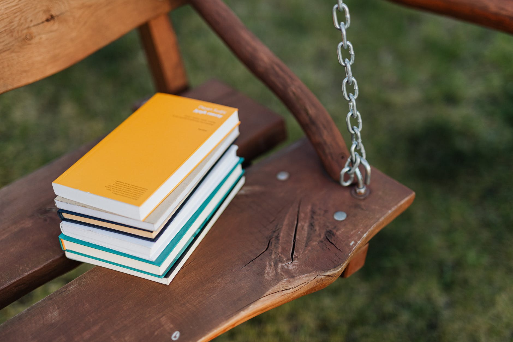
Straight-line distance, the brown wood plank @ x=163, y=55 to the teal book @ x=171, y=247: 17.0 inches.
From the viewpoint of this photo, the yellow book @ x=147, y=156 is 32.2 inches away.
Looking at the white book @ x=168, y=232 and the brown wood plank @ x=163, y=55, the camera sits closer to the white book.
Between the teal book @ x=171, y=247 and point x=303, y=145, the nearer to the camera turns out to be the teal book @ x=171, y=247.
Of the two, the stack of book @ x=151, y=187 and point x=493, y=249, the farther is point x=493, y=249.
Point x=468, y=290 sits 48.8 inches from the camera.
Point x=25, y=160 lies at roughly 59.2 inches from the camera.
